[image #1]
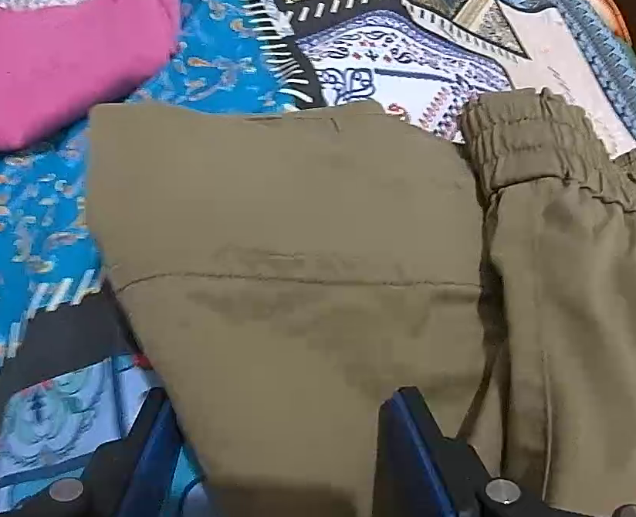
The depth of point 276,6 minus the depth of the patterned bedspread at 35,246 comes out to 0.09 m.
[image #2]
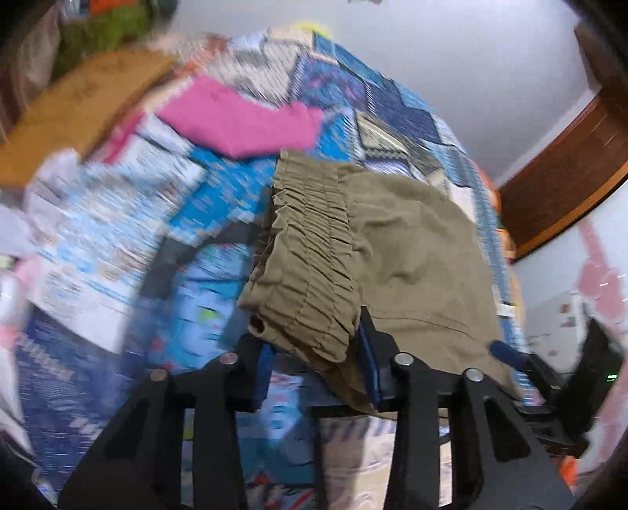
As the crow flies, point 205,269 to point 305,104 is 0.40 m.
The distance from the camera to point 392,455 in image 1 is 0.10 m.
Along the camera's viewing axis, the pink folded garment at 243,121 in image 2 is 0.33 m out.
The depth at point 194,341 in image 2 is 0.13 m.
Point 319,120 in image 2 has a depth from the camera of 0.36 m.
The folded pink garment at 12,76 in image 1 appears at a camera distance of 0.25 m.
